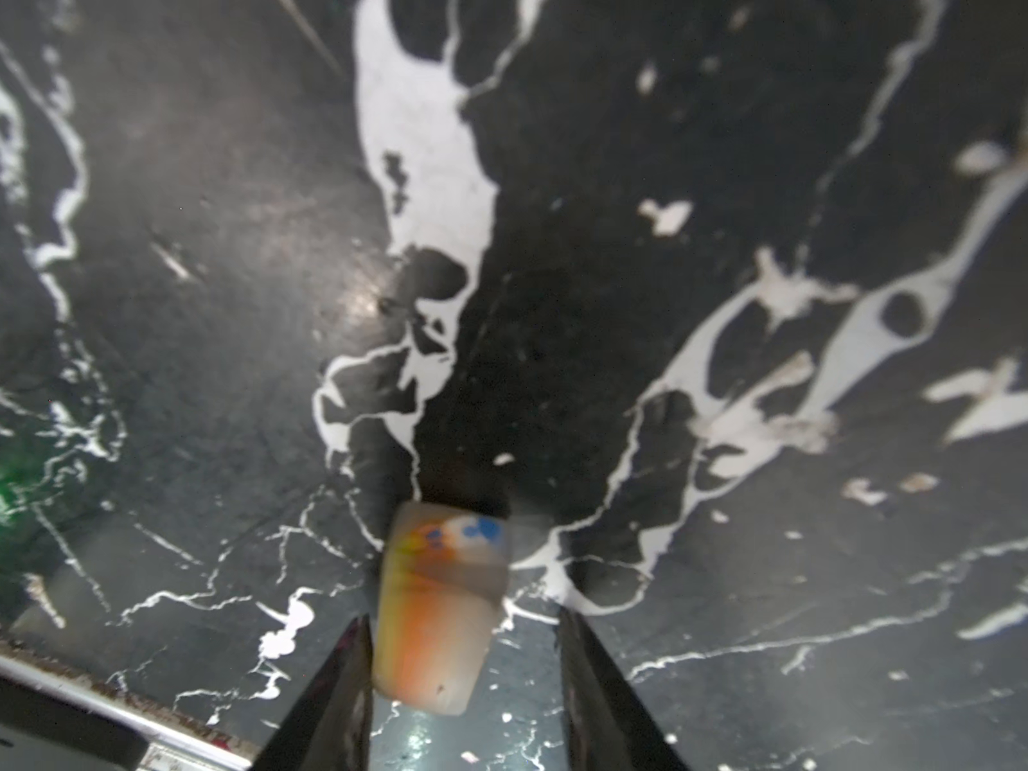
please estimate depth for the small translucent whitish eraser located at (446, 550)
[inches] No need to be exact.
3 inches
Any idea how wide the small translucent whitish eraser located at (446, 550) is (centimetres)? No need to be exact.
2 centimetres
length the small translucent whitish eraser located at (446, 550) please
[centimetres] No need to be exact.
3 centimetres
